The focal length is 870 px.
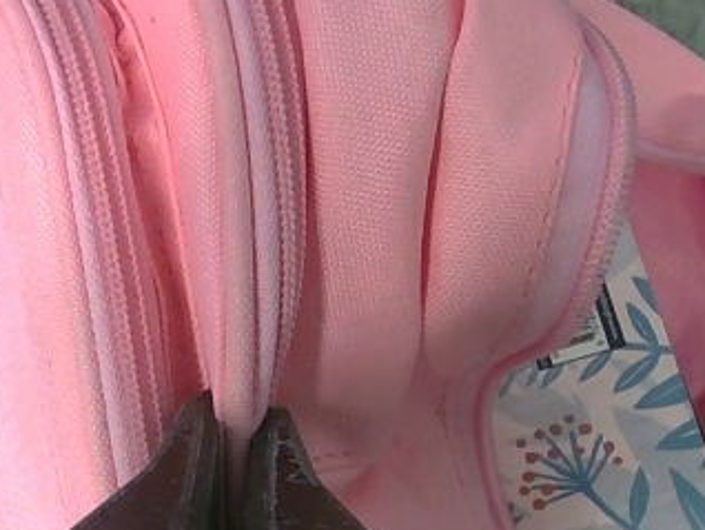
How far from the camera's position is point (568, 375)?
231 mm

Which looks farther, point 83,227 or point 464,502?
point 464,502

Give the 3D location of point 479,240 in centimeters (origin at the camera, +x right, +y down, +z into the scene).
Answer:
(2.1, -0.4, 14.6)

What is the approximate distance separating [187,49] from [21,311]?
0.167 ft

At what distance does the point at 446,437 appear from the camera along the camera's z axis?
18.2cm

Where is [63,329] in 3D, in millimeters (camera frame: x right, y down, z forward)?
(-46, 10, 135)

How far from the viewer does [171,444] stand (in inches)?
4.60

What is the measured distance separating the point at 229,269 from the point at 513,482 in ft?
0.43

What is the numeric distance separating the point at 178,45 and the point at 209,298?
3.8 cm

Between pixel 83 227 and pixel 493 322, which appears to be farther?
pixel 493 322

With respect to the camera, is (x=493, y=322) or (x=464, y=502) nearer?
(x=493, y=322)

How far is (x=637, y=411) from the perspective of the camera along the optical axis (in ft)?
0.74

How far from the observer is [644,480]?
0.22m

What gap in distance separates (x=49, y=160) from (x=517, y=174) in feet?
0.24

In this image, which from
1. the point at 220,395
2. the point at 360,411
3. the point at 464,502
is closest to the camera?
the point at 220,395

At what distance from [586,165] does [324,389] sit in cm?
5.7

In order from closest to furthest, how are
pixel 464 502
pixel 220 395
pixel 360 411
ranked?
1. pixel 220 395
2. pixel 360 411
3. pixel 464 502

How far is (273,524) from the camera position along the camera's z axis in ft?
0.29

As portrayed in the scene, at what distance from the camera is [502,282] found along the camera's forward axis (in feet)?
0.49

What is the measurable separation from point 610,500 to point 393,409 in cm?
9.8

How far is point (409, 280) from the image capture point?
0.14 meters

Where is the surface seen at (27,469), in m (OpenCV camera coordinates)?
(-0.057, 0.035, 0.145)

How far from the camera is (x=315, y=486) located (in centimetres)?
10.3
